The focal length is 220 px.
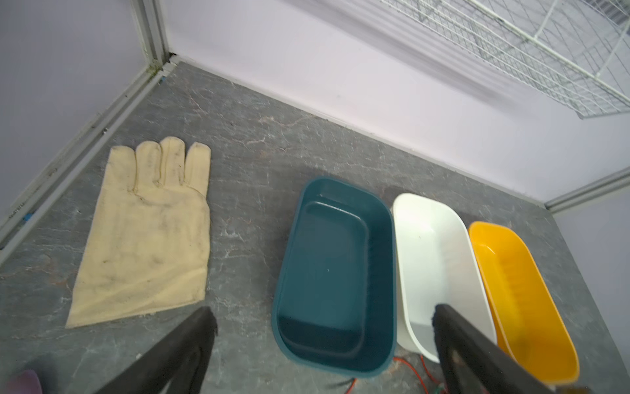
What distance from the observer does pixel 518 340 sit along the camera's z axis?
0.42 m

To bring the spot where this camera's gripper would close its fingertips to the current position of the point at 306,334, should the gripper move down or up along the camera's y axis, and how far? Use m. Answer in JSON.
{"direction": "down", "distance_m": 0.129}

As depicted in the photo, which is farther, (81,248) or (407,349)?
(407,349)

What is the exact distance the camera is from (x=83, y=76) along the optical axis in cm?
34.4

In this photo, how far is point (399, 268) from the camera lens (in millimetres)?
332

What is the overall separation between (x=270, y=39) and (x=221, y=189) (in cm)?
30.6

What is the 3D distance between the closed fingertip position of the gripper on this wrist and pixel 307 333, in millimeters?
248

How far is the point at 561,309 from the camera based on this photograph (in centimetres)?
50.6

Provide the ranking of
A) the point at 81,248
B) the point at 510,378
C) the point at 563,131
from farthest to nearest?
the point at 563,131
the point at 81,248
the point at 510,378

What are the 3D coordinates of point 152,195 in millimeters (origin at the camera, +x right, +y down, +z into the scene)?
(-240, 2, 318)

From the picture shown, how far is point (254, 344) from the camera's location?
28.3cm

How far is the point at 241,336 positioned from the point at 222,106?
0.39m

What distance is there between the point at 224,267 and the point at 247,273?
0.03 metres

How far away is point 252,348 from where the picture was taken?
0.28 meters

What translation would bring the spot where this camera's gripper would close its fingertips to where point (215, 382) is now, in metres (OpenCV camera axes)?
(-0.119, 0.152, 0.161)

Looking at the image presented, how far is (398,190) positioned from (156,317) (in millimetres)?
469

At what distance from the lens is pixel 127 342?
0.809 ft

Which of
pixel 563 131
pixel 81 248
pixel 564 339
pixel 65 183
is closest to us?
pixel 81 248

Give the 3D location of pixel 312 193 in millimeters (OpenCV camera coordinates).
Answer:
(-11, -1, 381)

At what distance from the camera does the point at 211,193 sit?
14.05 inches

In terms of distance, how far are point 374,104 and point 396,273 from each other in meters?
0.38

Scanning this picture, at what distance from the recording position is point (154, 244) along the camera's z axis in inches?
11.48

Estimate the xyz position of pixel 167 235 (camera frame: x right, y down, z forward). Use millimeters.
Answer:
(-205, 53, 300)

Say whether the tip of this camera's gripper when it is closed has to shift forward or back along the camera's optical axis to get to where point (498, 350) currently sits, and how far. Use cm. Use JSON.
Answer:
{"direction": "back", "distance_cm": 2.4}

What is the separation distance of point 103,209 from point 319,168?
13.23 inches

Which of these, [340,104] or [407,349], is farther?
[340,104]
